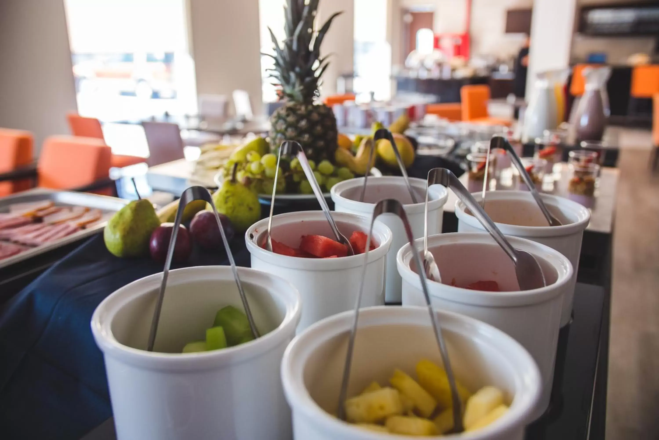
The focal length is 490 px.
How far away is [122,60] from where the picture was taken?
4934 mm

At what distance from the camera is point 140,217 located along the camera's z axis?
2.62 ft

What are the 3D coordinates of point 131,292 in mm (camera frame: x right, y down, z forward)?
(-173, 63, 429)

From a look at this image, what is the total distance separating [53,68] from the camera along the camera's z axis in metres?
3.76

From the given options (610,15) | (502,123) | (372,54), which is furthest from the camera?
(372,54)

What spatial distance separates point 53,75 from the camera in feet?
12.4

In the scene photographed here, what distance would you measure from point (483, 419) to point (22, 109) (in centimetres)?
419

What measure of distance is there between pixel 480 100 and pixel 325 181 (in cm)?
366

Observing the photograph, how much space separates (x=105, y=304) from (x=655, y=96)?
5.50 metres

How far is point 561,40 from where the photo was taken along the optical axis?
13.9 ft

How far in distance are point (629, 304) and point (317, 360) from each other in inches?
86.5

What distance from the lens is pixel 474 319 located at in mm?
375

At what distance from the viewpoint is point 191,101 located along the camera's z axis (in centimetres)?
511

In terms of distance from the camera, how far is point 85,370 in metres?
0.70

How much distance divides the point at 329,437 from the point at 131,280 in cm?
55

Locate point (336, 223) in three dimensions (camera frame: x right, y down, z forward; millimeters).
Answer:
(9, 5, 630)

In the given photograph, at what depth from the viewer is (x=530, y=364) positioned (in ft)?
1.05

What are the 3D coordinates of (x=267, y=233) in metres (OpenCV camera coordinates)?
(-0.07, 0.01, 0.56)

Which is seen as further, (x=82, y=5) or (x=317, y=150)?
(x=82, y=5)

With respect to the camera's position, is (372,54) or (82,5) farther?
(372,54)

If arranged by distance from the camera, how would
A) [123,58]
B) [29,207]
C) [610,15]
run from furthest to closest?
[610,15] → [123,58] → [29,207]

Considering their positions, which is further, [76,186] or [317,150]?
[76,186]

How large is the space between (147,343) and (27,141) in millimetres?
2589
